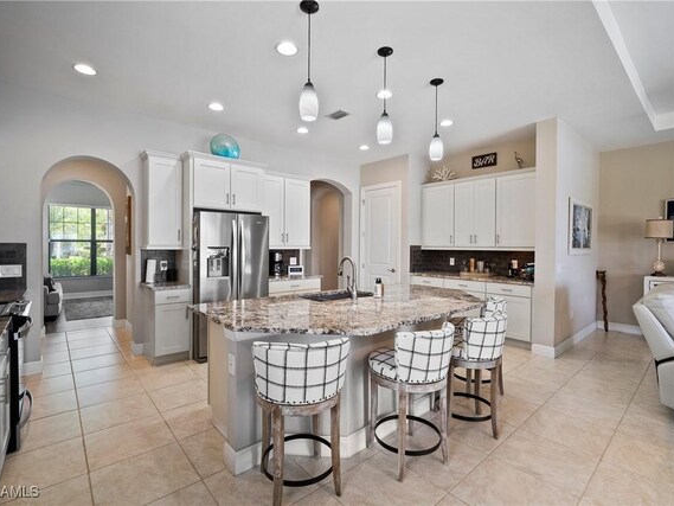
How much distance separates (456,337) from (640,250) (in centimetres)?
421

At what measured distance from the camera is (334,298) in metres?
3.08

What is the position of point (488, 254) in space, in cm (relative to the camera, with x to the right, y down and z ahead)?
(239, 2, 541)

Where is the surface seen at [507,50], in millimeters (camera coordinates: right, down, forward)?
(1328, -1579, 2674)

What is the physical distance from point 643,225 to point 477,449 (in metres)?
4.72

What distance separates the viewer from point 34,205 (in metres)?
3.47

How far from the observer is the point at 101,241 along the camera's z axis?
8.94 m

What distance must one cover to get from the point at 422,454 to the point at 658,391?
8.84 ft

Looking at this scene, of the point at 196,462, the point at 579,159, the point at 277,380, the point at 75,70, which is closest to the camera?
the point at 277,380

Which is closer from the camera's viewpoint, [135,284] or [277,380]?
[277,380]

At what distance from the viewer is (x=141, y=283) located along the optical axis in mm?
4120

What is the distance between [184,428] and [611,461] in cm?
288

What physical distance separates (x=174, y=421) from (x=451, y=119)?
419 cm

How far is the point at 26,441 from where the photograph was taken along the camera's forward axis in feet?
7.61

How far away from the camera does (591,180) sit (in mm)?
5054

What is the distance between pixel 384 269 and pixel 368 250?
0.47 m

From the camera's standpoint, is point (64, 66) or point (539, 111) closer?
point (64, 66)

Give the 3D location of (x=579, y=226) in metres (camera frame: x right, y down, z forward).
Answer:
(3.25, -0.35, 4.60)

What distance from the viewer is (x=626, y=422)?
2.64 metres

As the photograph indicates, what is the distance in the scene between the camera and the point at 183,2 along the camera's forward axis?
2.20 meters

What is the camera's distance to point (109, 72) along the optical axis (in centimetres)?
306

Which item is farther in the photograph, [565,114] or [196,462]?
[565,114]

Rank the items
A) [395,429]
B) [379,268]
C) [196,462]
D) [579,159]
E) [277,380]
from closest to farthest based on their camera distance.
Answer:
1. [277,380]
2. [196,462]
3. [395,429]
4. [579,159]
5. [379,268]
